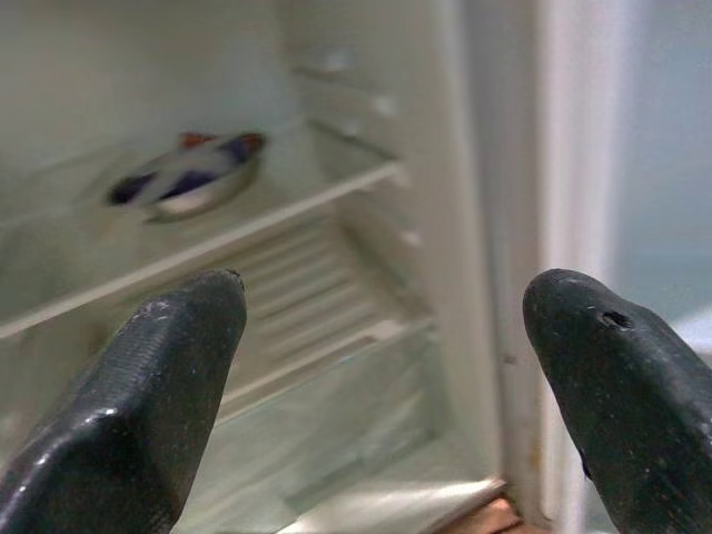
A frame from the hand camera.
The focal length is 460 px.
How far away does the spot at pixel (612,309) sit from the point where this was shot? Give it in metres.
=> 0.075 m
closest to cam between the spot at pixel (316,284) and the spot at pixel (226,356)?
=> The spot at pixel (226,356)
Report the point-to-point distance between the spot at pixel (226,356) and the spot at pixel (21,388). Give it in metres.
=> 0.418 m
what is distance of the spot at pixel (650,451) to the camera
Give it in metres.
=> 0.064 m
